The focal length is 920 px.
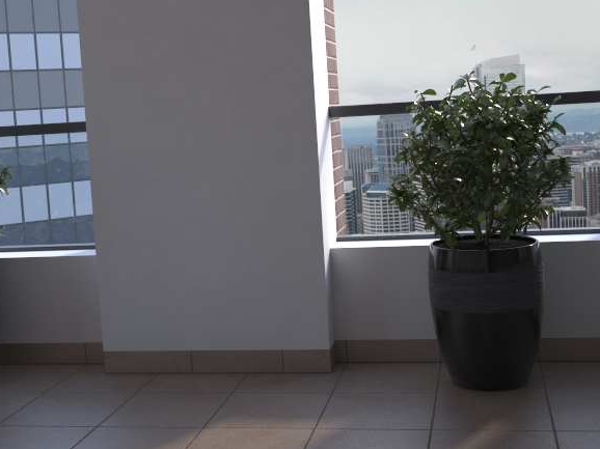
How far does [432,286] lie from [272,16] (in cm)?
126

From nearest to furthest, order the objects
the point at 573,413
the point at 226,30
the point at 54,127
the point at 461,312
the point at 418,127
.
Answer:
1. the point at 573,413
2. the point at 461,312
3. the point at 226,30
4. the point at 418,127
5. the point at 54,127

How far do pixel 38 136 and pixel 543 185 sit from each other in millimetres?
2373

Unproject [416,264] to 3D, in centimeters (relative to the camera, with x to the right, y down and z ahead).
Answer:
(49, 17, 388)

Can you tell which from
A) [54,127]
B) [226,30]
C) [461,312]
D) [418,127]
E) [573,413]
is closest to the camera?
[573,413]

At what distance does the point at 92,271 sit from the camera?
13.7 ft

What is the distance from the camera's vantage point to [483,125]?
3154mm

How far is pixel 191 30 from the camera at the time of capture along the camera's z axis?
149 inches

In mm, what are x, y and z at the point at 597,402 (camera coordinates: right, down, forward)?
(1054, 631, 3302)

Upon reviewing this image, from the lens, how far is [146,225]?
12.9ft

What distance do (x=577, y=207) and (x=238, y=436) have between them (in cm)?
176

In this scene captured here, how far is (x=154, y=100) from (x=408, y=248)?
124cm

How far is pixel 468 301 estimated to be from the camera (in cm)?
340

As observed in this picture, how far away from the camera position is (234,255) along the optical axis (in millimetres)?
3873

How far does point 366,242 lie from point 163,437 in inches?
51.2

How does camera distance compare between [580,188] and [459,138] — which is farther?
[580,188]

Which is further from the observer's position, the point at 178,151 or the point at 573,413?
the point at 178,151

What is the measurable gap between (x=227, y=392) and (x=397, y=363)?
75 cm

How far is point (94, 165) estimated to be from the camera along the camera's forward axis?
3938 mm

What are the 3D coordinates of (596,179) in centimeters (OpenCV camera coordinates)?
(125, -19, 388)

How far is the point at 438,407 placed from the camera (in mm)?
3361

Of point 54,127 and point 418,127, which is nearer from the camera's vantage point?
point 418,127

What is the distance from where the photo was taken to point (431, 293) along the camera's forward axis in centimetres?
356
